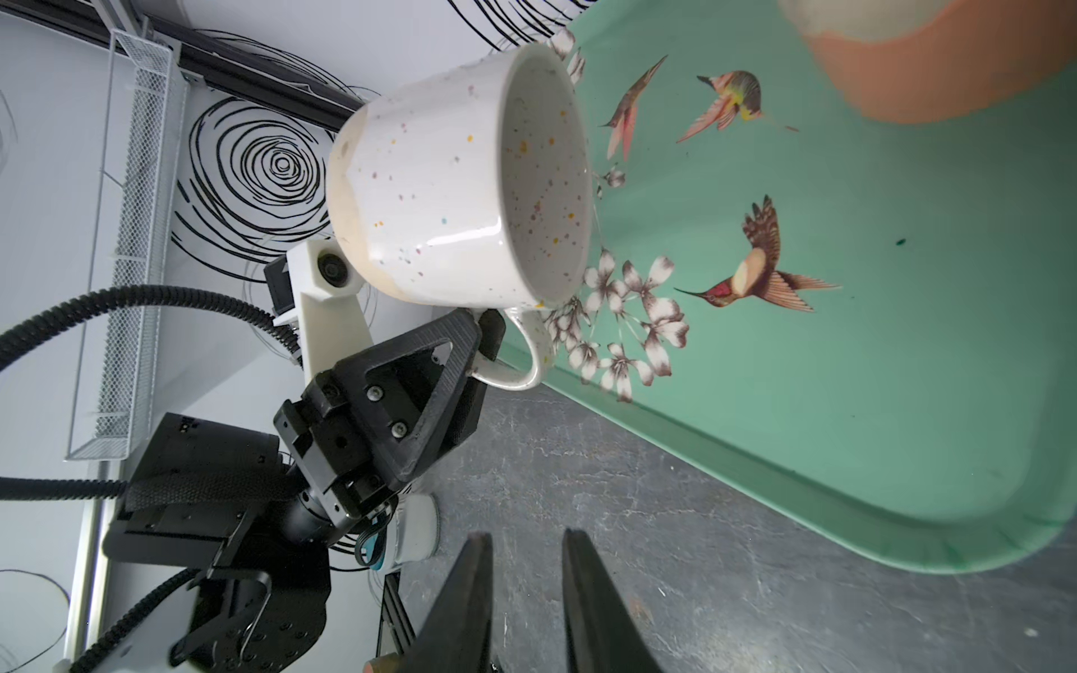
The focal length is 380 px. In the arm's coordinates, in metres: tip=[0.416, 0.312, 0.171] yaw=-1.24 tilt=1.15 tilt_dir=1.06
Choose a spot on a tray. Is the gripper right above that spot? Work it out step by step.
Tray: at (874, 408)
Where the gripper would land: (783, 511)
Offset right in the picture ≈ 0.035 m
Offset up in the picture ≈ 0.041 m
Picture right, in the arm's axes = (cos(yaw), sin(yaw)) = (cos(-1.24), sin(-1.24)) = (0.325, -0.946)
Picture up, in the arm's axes = (-sin(yaw), cos(yaw)) = (0.946, 0.325)
Move = offset right × picture right + offset up × picture up = 0.035 × (0.325, -0.946) + 0.041 × (0.946, 0.325) = (0.050, -0.020) m
Target = tip + move = (0.416, 0.312) + (0.050, -0.020) = (0.466, 0.292) m
Distance to move = √(0.050² + (-0.020)²) = 0.054 m
Lined up (within 0.02 m)? 0.054 ≥ 0.02, so no
